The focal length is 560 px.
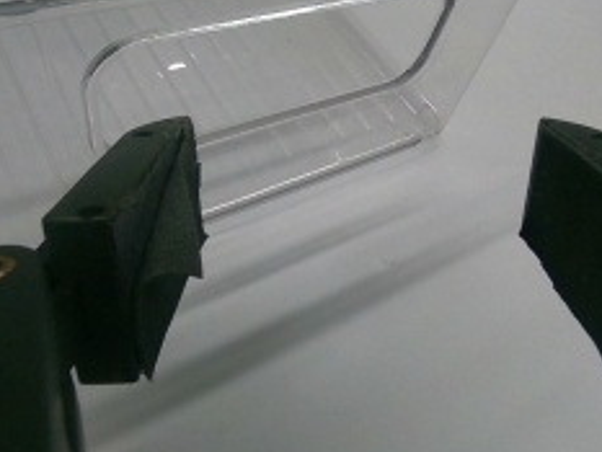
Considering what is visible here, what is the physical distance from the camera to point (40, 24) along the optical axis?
0.084 meters

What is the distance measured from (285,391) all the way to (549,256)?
0.072 meters

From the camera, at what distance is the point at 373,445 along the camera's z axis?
13.6 cm

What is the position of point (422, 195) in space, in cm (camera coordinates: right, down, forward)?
(4.0, -1.0, 18.0)

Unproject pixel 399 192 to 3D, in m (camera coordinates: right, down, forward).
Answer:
(0.032, -0.011, 0.179)

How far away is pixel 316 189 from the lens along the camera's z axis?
0.173 m

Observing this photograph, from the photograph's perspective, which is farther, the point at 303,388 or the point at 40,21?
the point at 303,388

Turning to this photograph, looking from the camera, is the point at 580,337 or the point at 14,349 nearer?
the point at 14,349

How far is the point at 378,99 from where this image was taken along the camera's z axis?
20.0cm

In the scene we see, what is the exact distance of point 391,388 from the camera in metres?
0.145

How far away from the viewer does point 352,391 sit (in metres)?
0.142

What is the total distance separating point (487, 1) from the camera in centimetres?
14.1

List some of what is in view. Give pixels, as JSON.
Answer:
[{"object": "clear plastic bin", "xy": [176, 27]}]

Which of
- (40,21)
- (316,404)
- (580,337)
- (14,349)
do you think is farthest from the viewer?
(580,337)

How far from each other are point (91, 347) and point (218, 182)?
0.091m

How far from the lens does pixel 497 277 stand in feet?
0.554

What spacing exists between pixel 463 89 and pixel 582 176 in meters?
0.098

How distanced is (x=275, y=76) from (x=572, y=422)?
141 mm
